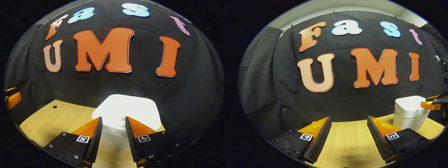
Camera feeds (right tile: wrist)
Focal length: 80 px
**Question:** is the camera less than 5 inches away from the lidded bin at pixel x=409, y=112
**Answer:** no

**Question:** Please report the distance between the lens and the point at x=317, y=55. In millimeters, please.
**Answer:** 521 millimeters

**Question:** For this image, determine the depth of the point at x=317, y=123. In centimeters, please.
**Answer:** 11.6 centimeters

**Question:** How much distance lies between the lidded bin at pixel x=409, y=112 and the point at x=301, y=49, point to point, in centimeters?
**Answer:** 87.0 centimeters

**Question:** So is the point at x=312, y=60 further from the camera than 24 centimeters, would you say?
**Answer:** yes

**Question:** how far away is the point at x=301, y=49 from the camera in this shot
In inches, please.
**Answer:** 21.4 inches

